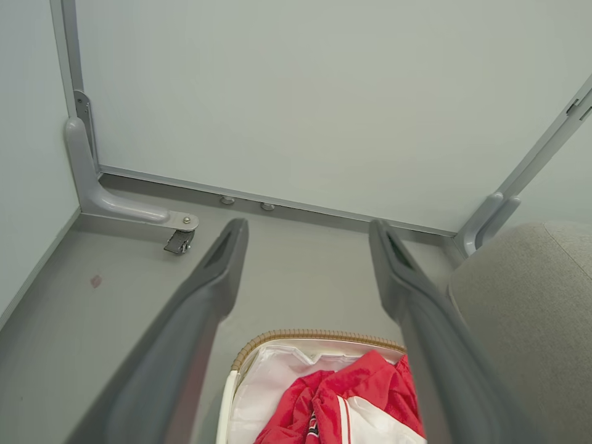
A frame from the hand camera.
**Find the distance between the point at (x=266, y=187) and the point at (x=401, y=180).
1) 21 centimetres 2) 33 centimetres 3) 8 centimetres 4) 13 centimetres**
2

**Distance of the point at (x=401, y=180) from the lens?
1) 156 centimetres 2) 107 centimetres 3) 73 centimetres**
3

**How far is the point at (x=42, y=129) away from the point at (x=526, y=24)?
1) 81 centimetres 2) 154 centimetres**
1

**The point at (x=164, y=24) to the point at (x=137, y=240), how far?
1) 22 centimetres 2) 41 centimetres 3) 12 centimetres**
2

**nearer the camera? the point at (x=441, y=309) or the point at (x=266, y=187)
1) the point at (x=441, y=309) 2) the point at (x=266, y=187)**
1

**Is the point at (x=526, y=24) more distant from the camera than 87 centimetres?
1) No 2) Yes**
1

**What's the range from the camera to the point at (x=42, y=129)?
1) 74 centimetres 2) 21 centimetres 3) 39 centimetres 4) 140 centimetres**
3

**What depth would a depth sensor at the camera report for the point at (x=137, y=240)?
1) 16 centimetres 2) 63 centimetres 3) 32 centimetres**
2

